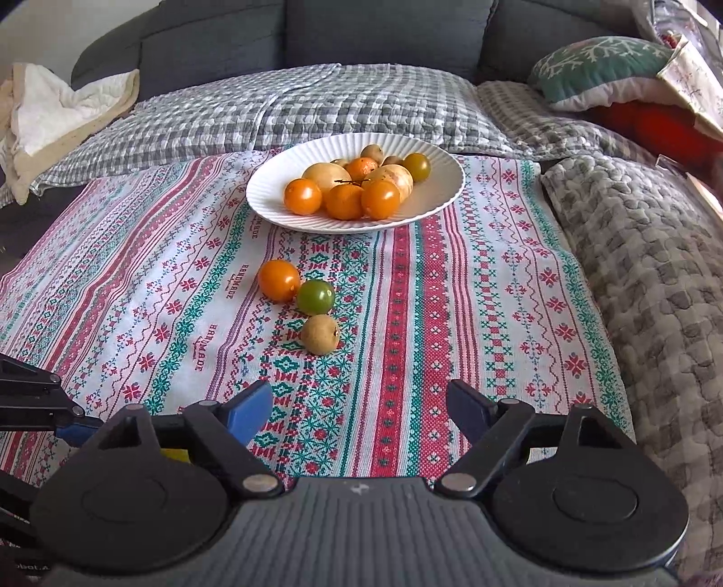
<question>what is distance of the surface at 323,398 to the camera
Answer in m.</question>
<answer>0.196 m</answer>
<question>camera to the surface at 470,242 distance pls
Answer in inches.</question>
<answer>10.5 in</answer>
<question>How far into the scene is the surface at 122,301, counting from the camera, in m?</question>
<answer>0.254 m</answer>
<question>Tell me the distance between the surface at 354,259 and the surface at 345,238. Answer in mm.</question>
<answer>21 mm</answer>
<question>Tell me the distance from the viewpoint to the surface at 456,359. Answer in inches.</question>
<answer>8.1 in</answer>
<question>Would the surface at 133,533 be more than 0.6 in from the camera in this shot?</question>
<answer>yes</answer>
